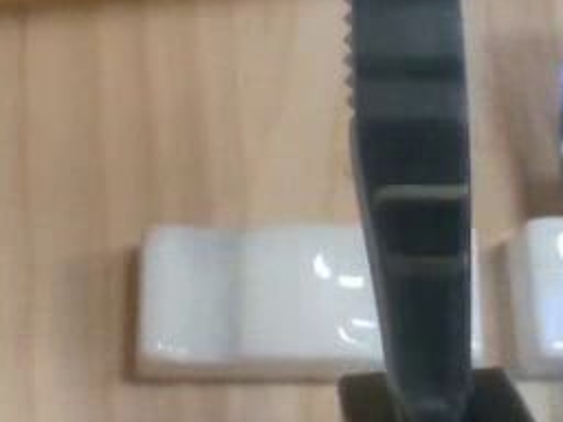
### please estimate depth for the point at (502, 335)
Close to 11.6 inches.

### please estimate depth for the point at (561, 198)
Close to 12.1 inches.

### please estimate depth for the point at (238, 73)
Close to 12.5 inches.

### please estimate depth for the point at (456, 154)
Close to 6.5 inches.

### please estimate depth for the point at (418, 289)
Close to 6.7 inches.

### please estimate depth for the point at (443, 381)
Close to 6.7 inches.

